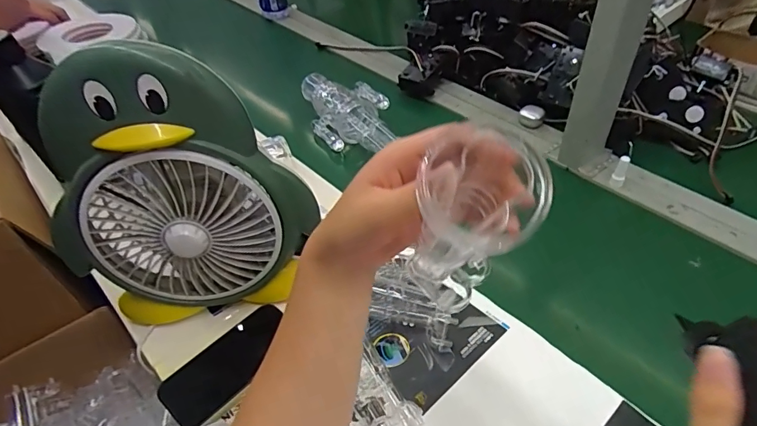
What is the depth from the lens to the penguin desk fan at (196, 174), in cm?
46.6
